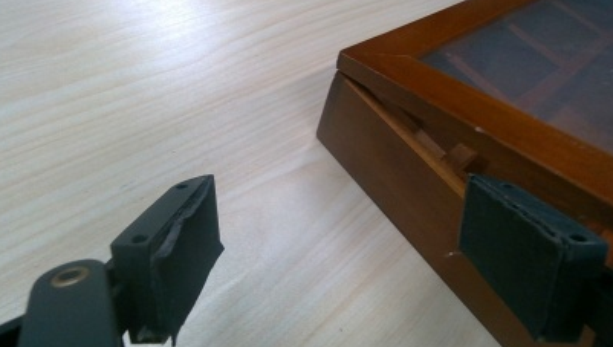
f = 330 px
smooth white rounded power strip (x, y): Can't see any smooth white rounded power strip.
viewer distance to point (187, 286): 7cm.
pixel of the box: (396, 173)
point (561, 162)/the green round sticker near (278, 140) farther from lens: Not in view.
